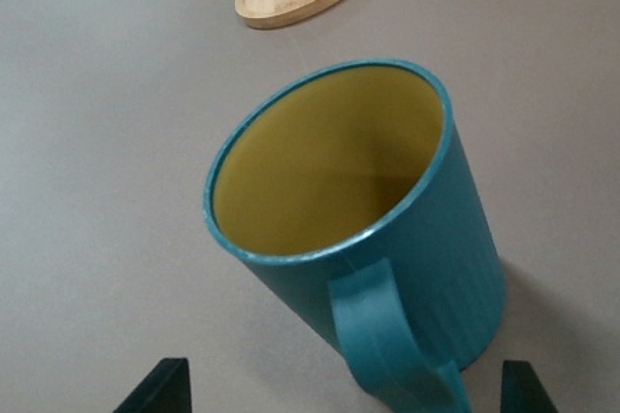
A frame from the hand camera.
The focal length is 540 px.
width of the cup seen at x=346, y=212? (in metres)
0.070 metres

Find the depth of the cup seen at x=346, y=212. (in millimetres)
227 millimetres

